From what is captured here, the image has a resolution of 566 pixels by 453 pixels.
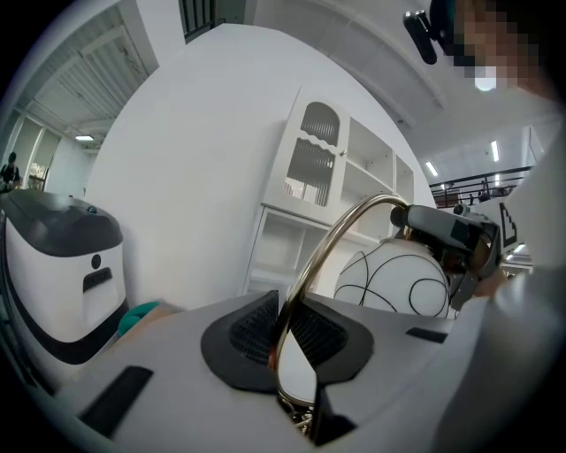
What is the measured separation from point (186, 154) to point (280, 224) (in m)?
0.67

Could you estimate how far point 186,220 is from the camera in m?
0.59

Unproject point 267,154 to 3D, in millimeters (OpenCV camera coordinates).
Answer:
(-96, -412, 704)

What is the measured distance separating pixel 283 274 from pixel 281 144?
21.02 inches

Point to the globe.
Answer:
(393, 279)

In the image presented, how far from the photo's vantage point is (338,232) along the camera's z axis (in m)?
0.09

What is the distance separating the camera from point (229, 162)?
2.133 ft

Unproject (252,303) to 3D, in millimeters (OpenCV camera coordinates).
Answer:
(-21, 52, 80)

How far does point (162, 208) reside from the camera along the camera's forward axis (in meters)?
0.56

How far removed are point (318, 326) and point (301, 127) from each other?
0.63 meters

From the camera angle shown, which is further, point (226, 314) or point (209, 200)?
point (209, 200)

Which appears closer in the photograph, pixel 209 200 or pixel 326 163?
pixel 326 163

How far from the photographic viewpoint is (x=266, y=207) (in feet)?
1.50

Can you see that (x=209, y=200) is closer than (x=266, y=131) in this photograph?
Yes

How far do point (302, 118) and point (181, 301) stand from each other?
43.02 inches

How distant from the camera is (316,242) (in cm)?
59.1

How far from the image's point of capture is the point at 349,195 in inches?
33.29

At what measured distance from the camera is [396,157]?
0.71 metres
